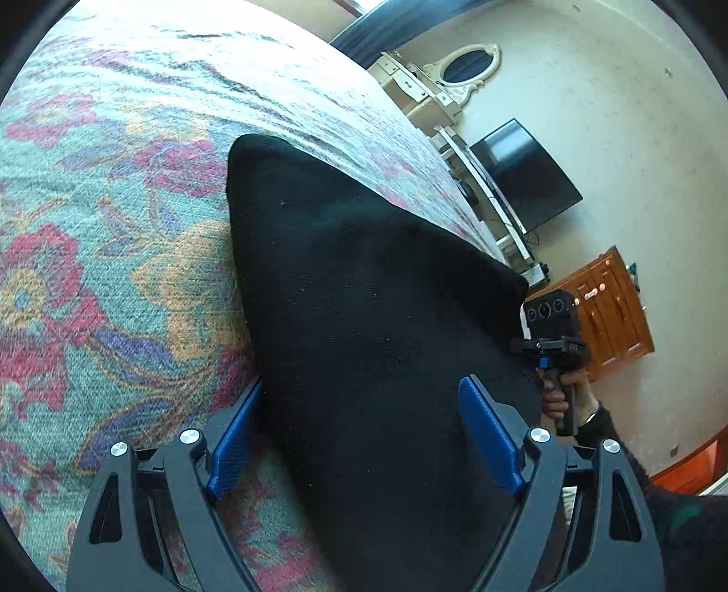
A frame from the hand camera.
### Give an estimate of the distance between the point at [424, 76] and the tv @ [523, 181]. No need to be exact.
162 centimeters

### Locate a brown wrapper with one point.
I'd need a view that shows the brown wrapper, and this one doesn't.

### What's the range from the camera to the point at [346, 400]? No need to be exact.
10 centimeters

